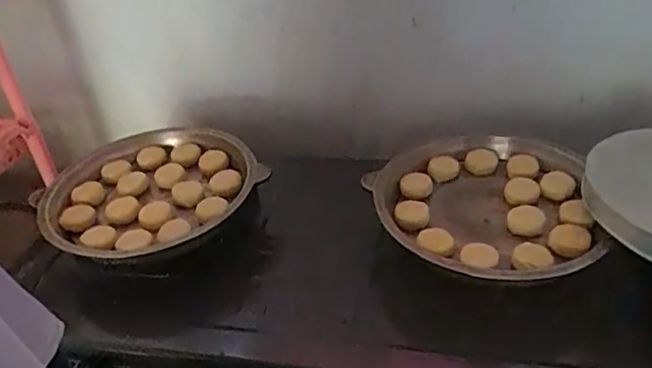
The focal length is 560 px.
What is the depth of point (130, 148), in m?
0.70
